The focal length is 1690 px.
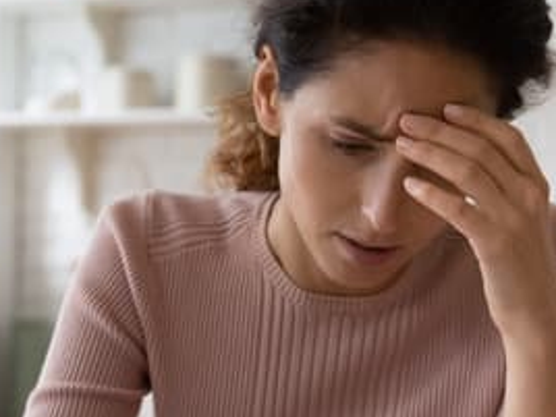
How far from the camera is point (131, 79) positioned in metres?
3.80

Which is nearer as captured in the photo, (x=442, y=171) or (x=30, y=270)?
(x=442, y=171)

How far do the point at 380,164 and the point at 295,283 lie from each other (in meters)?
0.30

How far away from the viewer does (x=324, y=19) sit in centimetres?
144

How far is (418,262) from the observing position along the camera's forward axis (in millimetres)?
1641

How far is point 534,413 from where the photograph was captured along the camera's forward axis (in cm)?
134

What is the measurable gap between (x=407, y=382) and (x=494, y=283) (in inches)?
11.3

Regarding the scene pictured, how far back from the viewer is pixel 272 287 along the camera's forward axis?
5.40 feet

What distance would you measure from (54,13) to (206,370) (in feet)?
8.30

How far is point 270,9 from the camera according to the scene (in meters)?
1.55

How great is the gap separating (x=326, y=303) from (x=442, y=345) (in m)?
0.12

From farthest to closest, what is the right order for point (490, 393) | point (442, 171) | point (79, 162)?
1. point (79, 162)
2. point (490, 393)
3. point (442, 171)

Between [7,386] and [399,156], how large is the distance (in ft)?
8.97

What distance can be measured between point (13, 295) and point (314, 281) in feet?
8.09

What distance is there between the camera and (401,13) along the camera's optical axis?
1.40 m

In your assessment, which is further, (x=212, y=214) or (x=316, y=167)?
(x=212, y=214)

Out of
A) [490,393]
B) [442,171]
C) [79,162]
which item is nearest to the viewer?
[442,171]

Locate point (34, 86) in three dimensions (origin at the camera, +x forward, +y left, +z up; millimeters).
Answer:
(4010, 578, 290)

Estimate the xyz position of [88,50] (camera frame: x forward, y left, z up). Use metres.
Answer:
(4.01, 0.45, 0.37)

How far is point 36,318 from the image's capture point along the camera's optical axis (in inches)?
157

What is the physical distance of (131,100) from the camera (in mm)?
3801

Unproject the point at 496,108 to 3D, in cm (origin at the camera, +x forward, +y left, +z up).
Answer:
(147, -19, 8)
